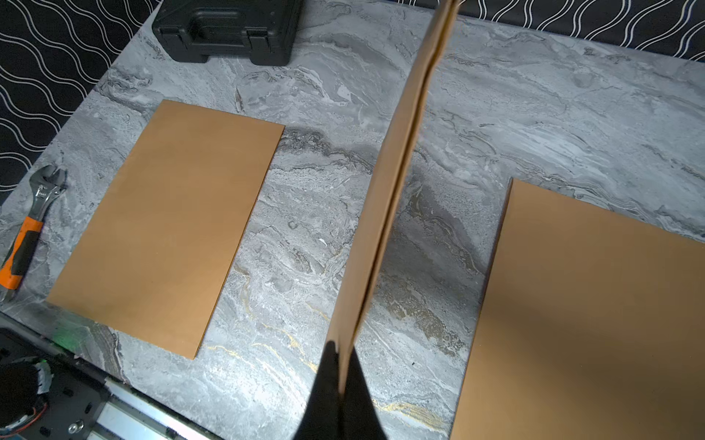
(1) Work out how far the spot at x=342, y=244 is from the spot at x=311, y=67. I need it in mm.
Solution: That's roughly 317 mm.
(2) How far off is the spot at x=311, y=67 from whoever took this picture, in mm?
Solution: The spot at x=311, y=67 sits about 456 mm away.
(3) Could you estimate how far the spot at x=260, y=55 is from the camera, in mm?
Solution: Looks like 440 mm.
